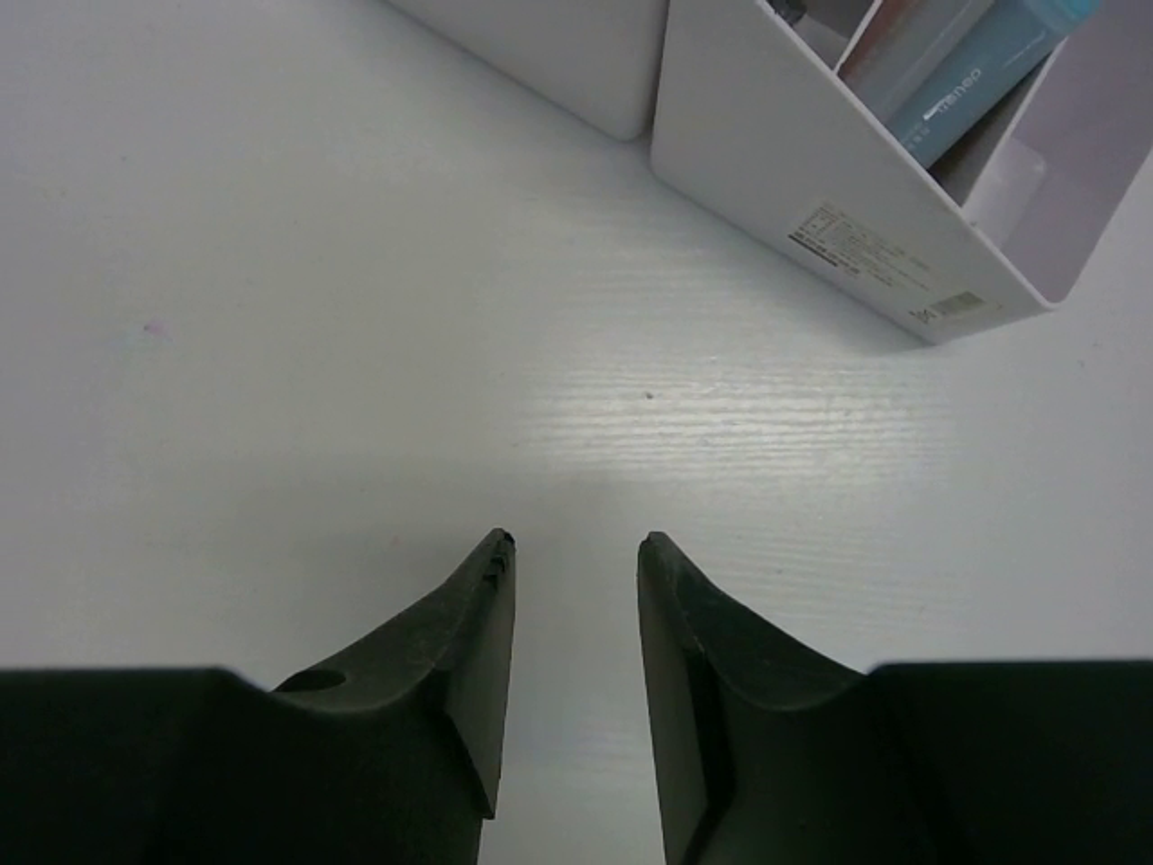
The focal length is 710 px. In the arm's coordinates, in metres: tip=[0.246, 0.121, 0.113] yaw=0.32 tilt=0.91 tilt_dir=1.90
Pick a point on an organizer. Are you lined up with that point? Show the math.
Organizer: pixel (979, 244)
Spot straight below the gripper: (585, 521)
Error right in the picture ≈ 0.113 m
Error up in the picture ≈ 0.080 m
Picture right, in the arm's axes = (cos(yaw), sin(yaw)) = (cos(0.32), sin(0.32)) = (0.949, 0.315)
Picture up, in the arm's axes = (-sin(yaw), cos(yaw)) = (-0.315, 0.949)
Move = error right × picture right + error up × picture up = 0.113 × (0.949, 0.315) + 0.080 × (-0.315, 0.949) = (0.082, 0.112) m
Goal = tip + move = (0.246, 0.121) + (0.082, 0.112) = (0.328, 0.233) m
Distance to move = √(0.082² + 0.112²) = 0.139 m
Lined up (within 0.02 m)? 0.139 ≥ 0.02, so no
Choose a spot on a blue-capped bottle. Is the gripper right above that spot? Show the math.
Blue-capped bottle: pixel (1015, 36)
Spot straight below the gripper: (585, 521)
Error right in the picture ≈ 0.119 m
Error up in the picture ≈ 0.132 m
Picture right, in the arm's axes = (cos(yaw), sin(yaw)) = (cos(0.32), sin(0.32)) = (0.949, 0.315)
Picture up, in the arm's axes = (-sin(yaw), cos(yaw)) = (-0.315, 0.949)
Move = error right × picture right + error up × picture up = 0.119 × (0.949, 0.315) + 0.132 × (-0.315, 0.949) = (0.071, 0.163) m
Goal = tip + move = (0.246, 0.121) + (0.071, 0.163) = (0.317, 0.284) m
Distance to move = √(0.071² + 0.163²) = 0.178 m
Lined up (within 0.02 m)? 0.178 ≥ 0.02, so no
